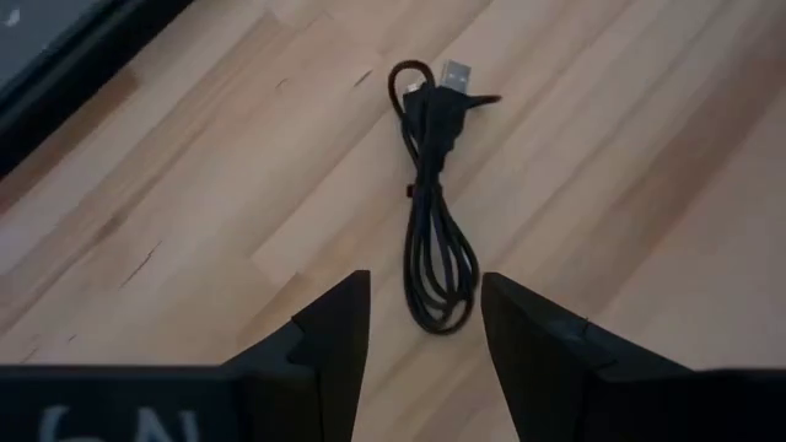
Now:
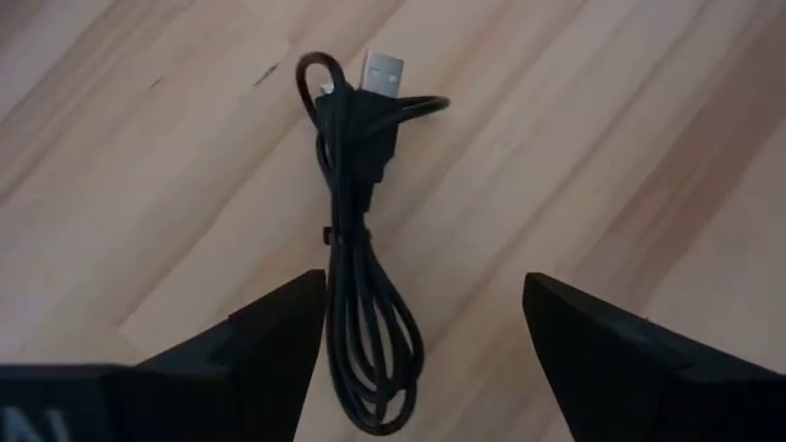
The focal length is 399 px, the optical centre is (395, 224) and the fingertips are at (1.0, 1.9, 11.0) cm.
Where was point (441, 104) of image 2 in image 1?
[496, 99]
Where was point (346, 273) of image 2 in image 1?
[424, 217]
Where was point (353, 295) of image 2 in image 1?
[427, 234]
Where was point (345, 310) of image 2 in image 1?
[420, 245]
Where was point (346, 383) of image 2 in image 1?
[419, 295]
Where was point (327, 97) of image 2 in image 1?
[413, 93]
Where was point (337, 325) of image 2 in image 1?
[413, 256]
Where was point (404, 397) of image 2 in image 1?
[465, 305]
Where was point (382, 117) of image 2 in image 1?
[457, 104]
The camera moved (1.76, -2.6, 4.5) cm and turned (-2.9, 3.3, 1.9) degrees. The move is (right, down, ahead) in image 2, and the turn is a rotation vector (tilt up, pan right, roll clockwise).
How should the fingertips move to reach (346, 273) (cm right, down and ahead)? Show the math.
Match in image 1: (424, 217)
Lens distortion: small
Without the rotation = (424, 217) rotated by (2.9, -3.3, -1.9) degrees = (400, 196)
Disparity in y = 196 - 273 = -77 px
Pixels from centre = 196 - 224 = -28 px
Depth = (focal length * move down - pixels from centre * move ahead) / disparity = (399 * (-2.6) - (-28) * 4.5) / (-77) = (-1037.4 - (-126)) / (-77) = -911.4 / (-77) = 11.8 cm
Right of the camera = (x - centre x) * depth / focal length = (346 - 395) * 11.8 / 399 = -1.4 cm
Down from the camera = (y - centre y) * depth / focal length = (273 - 224) * 11.8 / 399 = 1.4 cm
From the fingertips = (right, down, depth) - fingertips = (-1.4, 1.4, 11.8) - (1.0, 1.9, 11.0) = (-2.4, -0.5, 0.8) cm
Would closing now pinch that exact spot? maybe
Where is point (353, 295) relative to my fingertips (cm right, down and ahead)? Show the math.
Match in image 1: (427, 234)
Lens distortion: small
Without the rotation = (427, 234) rotated by (2.9, -3.3, -1.9) degrees = (404, 213)
Disparity in y = 213 - 295 = -82 px
Pixels from centre = 213 - 224 = -11 px
Depth = (focal length * move down - pixels from centre * move ahead) / disparity = (399 * (-2.6) - (-11) * 4.5) / (-82) = (-1037.4 - (-49.5)) / (-82) = -987.9 / (-82) = 12.0 cm
Right of the camera = (x - centre x) * depth / focal length = (353 - 395) * 12.0 / 399 = -1.3 cm
Down from the camera = (y - centre y) * depth / focal length = (295 - 224) * 12.0 / 399 = 2.1 cm
From the fingertips = (right, down, depth) - fingertips = (-1.3, 2.1, 12.0) - (1.0, 1.9, 11.0) = (-2.3, 0.2, 1.0) cm
Would closing now pinch that exact spot? maybe
